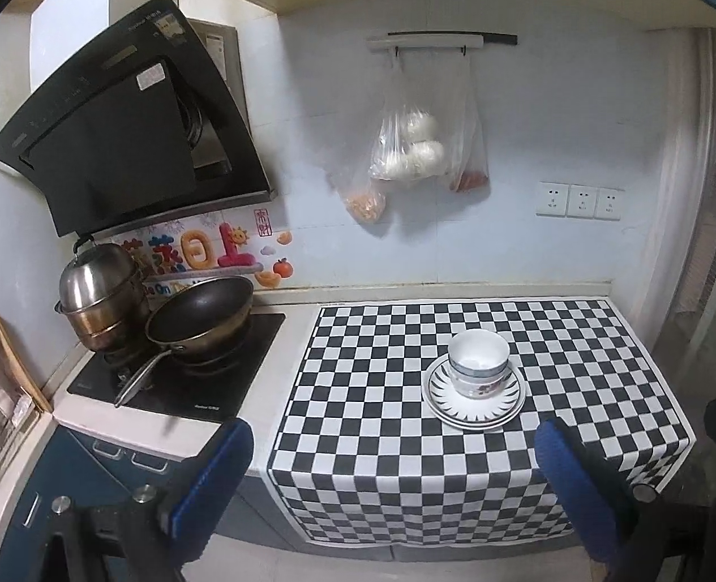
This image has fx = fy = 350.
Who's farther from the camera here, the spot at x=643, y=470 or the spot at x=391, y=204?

the spot at x=391, y=204

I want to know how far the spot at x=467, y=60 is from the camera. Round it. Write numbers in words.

twenty-five inches

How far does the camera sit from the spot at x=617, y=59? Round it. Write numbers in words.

twenty-one inches

